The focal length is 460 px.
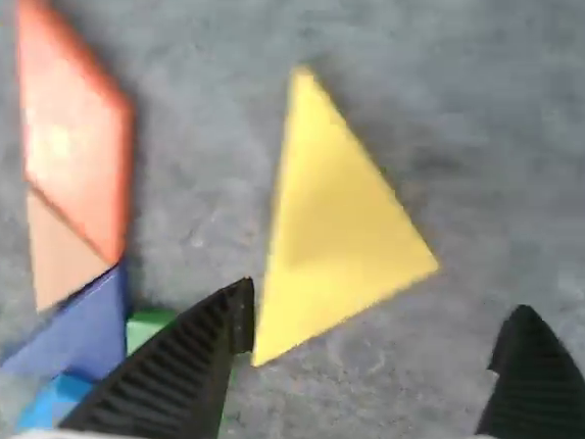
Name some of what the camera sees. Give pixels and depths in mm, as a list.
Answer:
- yellow triangle [331, 224]: 137 mm

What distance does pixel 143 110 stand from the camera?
124 millimetres

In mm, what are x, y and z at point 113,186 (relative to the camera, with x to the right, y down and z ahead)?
(-49, -9, 127)

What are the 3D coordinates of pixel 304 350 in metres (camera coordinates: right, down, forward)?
(0.004, 0.045, 0.160)

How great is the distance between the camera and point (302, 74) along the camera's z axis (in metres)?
0.118

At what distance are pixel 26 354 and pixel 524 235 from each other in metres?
0.164

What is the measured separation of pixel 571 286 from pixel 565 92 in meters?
0.061

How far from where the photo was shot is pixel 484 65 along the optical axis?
11.9cm

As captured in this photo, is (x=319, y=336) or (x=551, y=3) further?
(x=319, y=336)

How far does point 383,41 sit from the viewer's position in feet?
0.383

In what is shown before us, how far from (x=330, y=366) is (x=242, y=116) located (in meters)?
0.092

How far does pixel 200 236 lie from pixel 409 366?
8.5 centimetres

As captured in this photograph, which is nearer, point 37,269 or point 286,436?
point 37,269

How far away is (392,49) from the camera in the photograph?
0.117m

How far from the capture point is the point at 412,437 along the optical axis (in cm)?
17.9

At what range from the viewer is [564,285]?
0.146m

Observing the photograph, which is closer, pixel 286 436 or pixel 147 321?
pixel 147 321

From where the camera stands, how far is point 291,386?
0.168 meters
